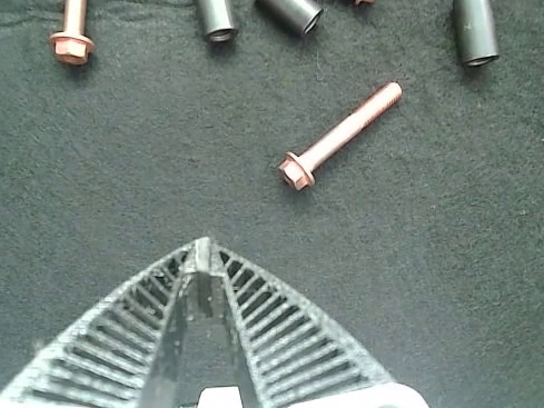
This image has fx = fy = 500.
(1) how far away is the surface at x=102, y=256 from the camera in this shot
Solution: It's 0.243 m away.
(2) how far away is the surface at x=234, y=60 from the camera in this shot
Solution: It's 0.252 m away.
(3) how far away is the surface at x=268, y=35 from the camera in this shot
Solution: It's 0.254 m away.
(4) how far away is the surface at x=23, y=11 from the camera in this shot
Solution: It's 0.246 m away.
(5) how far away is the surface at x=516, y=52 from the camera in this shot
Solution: It's 0.262 m away.
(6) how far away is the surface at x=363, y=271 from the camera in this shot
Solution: It's 0.252 m away.
